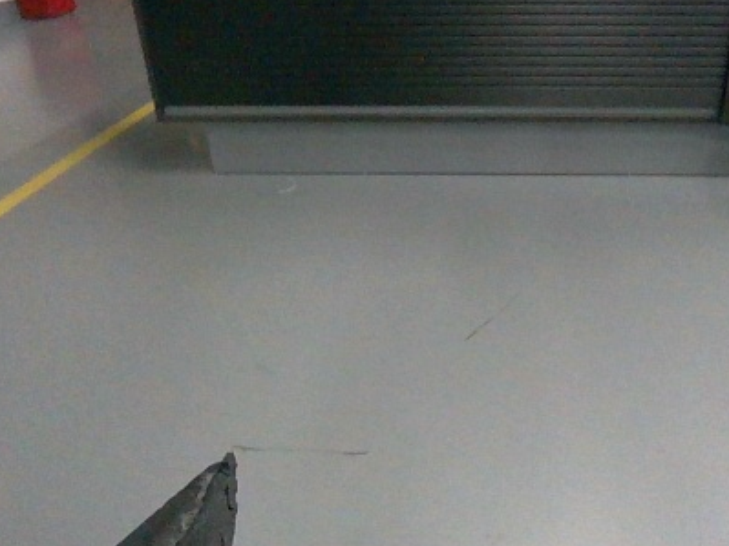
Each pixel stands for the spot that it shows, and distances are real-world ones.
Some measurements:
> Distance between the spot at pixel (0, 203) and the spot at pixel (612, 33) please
The Euclidean distance from the spot at pixel (0, 203) to the spot at pixel (612, 33) measures 1.48 metres.
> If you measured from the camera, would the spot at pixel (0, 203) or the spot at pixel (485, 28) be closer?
For the spot at pixel (0, 203) versus the spot at pixel (485, 28), closer to the camera is the spot at pixel (485, 28).
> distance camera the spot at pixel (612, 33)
Looking through the camera, the spot at pixel (612, 33) is about 1.57 metres away.
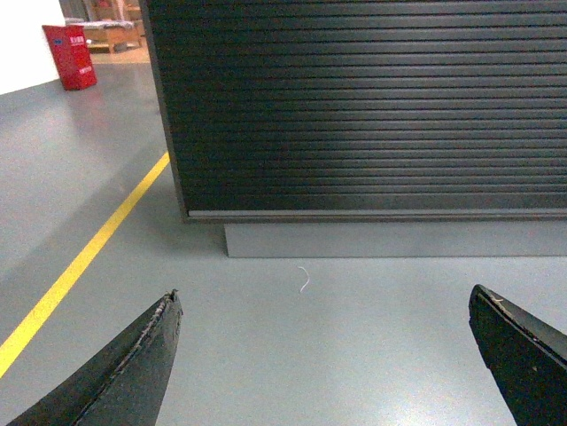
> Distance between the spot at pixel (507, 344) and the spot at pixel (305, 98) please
The Euclidean distance from the spot at pixel (507, 344) to the spot at pixel (305, 98) measures 0.75 metres.
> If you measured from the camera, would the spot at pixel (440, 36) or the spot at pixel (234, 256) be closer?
For the spot at pixel (440, 36) versus the spot at pixel (234, 256), closer to the camera is the spot at pixel (440, 36).
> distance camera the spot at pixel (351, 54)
Looking through the camera, the spot at pixel (351, 54) is about 0.72 metres away.
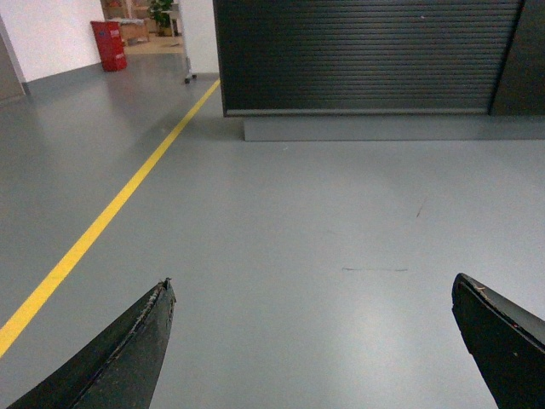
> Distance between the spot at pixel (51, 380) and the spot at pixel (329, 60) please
The Euclidean distance from the spot at pixel (51, 380) to the spot at pixel (329, 60) measures 1.72 metres.
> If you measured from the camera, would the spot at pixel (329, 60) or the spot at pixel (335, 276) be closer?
For the spot at pixel (329, 60) versus the spot at pixel (335, 276), closer to the camera is the spot at pixel (335, 276).
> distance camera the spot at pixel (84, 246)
Looking through the camera, the spot at pixel (84, 246) is about 1.06 metres away.
